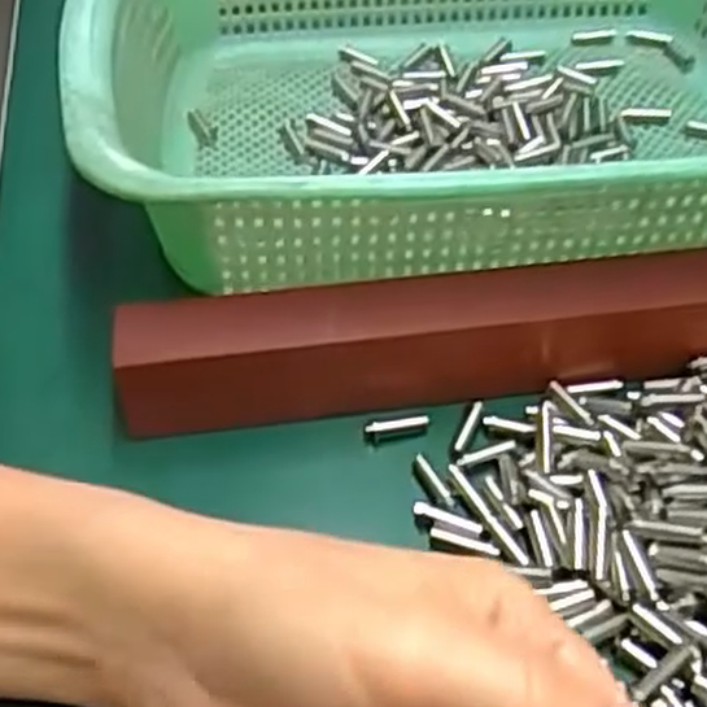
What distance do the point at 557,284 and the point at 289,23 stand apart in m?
0.222

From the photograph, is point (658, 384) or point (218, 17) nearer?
point (658, 384)

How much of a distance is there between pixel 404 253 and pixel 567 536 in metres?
0.106

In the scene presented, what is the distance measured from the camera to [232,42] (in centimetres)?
46.8

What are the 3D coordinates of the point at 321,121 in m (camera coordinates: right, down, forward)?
(-0.014, -0.103, 0.433)

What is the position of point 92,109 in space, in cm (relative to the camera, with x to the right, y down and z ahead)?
(-8.2, -7.7, 31.3)

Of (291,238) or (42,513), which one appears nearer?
(42,513)

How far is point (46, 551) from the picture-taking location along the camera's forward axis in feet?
0.770

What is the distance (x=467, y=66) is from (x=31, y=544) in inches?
12.41

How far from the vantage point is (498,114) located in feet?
1.439

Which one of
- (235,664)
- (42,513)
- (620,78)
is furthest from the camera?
(620,78)

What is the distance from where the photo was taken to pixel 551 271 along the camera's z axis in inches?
12.94

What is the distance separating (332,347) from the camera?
0.310 metres

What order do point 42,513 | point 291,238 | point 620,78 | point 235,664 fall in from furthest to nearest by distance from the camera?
point 620,78 → point 291,238 → point 42,513 → point 235,664

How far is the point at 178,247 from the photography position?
0.331 m

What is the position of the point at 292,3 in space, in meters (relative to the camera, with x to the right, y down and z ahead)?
(-0.029, -0.167, 0.467)

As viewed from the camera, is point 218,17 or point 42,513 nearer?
point 42,513

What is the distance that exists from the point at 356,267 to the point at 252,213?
43mm

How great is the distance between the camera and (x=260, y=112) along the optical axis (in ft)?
1.440

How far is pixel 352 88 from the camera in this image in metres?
0.456

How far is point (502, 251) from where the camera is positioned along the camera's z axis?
0.335m

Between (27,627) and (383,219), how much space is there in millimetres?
160

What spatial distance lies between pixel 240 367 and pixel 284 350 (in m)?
0.015
